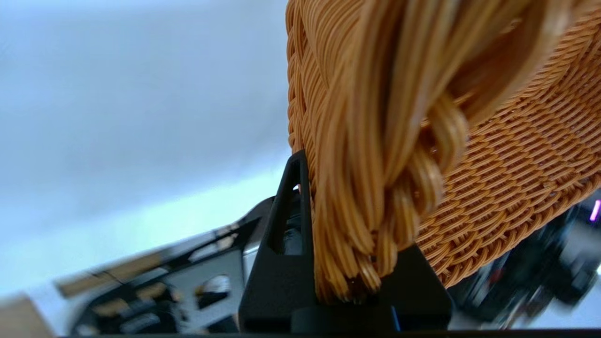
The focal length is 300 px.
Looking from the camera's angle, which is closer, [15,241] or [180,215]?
[15,241]

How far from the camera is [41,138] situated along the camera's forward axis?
253 millimetres

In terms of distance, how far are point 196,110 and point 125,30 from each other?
91 mm

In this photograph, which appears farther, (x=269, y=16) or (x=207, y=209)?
(x=207, y=209)

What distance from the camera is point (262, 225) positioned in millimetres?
464

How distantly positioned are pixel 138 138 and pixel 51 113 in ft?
0.223

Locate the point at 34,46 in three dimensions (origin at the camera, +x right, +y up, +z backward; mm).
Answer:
(-203, 95, -225)

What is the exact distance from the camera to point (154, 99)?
0.287 m

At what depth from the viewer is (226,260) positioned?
1.503ft

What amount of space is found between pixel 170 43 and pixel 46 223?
0.208 m

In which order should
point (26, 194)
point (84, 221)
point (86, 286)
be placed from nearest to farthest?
point (26, 194), point (84, 221), point (86, 286)

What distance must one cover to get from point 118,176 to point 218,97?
12.8cm

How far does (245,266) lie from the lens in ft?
1.577

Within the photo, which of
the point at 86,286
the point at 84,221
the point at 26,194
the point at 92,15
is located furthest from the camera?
the point at 86,286

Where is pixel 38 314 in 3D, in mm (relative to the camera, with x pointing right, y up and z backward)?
(-294, -156, -332)

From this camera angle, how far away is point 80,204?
295mm

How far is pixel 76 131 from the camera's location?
0.868ft

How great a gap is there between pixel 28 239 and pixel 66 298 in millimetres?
101

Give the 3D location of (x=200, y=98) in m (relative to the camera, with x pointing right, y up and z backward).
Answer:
(-0.107, 0.077, -0.309)

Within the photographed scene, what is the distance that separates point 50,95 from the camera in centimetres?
24.3

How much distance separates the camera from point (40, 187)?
0.269 metres

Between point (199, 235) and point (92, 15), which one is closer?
point (92, 15)

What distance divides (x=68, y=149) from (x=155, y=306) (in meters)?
0.244
